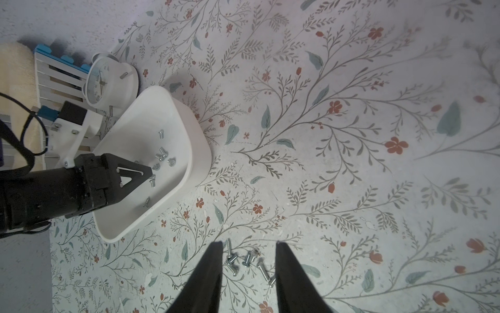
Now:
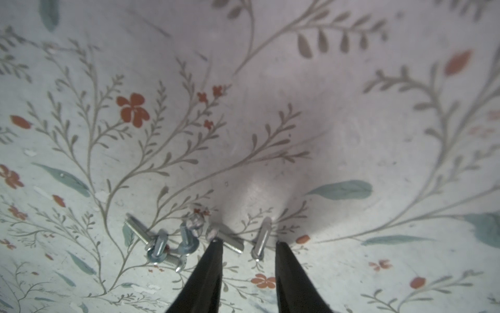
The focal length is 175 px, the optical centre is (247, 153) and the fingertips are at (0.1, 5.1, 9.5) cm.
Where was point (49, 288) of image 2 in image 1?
[150, 257]
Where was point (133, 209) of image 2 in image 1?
[232, 237]
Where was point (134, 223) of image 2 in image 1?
[228, 243]
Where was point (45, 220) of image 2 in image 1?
[194, 223]
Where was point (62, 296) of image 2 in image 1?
[151, 265]
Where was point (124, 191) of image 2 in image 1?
[235, 229]
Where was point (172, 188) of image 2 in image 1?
[253, 237]
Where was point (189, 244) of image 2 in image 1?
[247, 264]
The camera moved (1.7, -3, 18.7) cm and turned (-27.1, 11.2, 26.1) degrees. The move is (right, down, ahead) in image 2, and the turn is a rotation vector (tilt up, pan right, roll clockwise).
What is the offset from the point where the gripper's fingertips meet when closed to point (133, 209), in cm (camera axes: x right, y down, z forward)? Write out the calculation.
Same point in image 1: (232, 237)
Lens distortion: small
With the camera's turn undone = (232, 237) rotated by (27.1, -11.2, -26.1) degrees = (218, 157)
Parallax in x = 218 - 133 = 85 px
Pixels from centre = 218 - 247 = -29 px
Depth = (focal length * move right - pixels from centre * move ahead) / parallax = (175 * 1.7 - (-29) * 18.7) / 85 = (297.5 - (-542.3)) / 85 = 839.8 / 85 = 9.9 cm
Right of the camera ~ -6.5 cm
Down from the camera ~ 3.0 cm
From the fingertips = (right, down, depth) - fingertips = (-6.5, 3.0, 9.9) - (0.1, 5.1, 9.5) = (-6.6, -2.1, 0.4) cm
Would closing now pinch that exact spot? no
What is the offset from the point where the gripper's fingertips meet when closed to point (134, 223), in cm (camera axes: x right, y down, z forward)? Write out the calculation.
Same point in image 1: (228, 243)
Lens distortion: small
With the camera's turn undone = (228, 243) rotated by (27.1, -11.2, -26.1) degrees = (218, 163)
Parallax in x = 218 - 134 = 84 px
Pixels from centre = 218 - 247 = -29 px
Depth = (focal length * move right - pixels from centre * move ahead) / parallax = (175 * 1.7 - (-29) * 18.7) / 84 = (297.5 - (-542.3)) / 84 = 839.8 / 84 = 10.0 cm
Right of the camera ~ -6.5 cm
Down from the camera ~ 3.8 cm
From the fingertips = (right, down, depth) - fingertips = (-6.5, 3.8, 10.0) - (0.1, 5.1, 9.5) = (-6.6, -1.3, 0.5) cm
Would closing now pinch that exact spot? no
